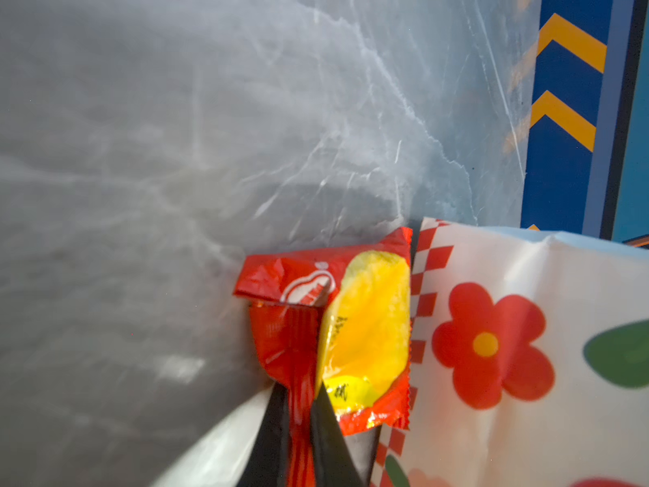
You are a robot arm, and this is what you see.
(1) distance from camera to the spot at (318, 193)? Report lengths in inches. Reply in plain English.
Solution: 4.3 inches from the camera.
(2) From where this photo was taken, how far away is the spot at (130, 87)? Report lengths in inches. Reply in plain English.
Solution: Close to 2.4 inches.
(3) what is distance of the spot at (487, 288) to the camera
Report lengths in inches. Reply in plain English.
Solution: Roughly 4.8 inches from the viewpoint.
(4) From where this photo was taken, how far away is the spot at (209, 325)? Report lengths in inches. Reply in plain English.
Solution: Approximately 3.3 inches.
